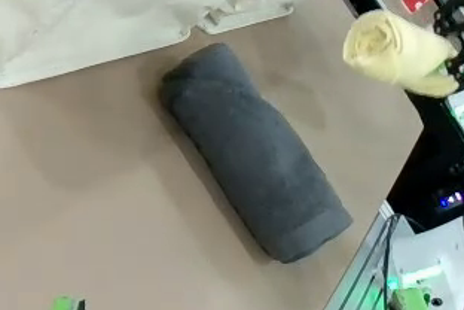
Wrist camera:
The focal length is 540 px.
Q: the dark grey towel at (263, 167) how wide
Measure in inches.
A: approximately 3.3 inches
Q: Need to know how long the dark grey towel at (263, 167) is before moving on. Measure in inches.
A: approximately 8.0 inches
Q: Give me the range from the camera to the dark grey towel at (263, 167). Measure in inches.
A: approximately 18.4 inches
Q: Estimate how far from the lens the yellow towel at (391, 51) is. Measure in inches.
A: approximately 23.5 inches
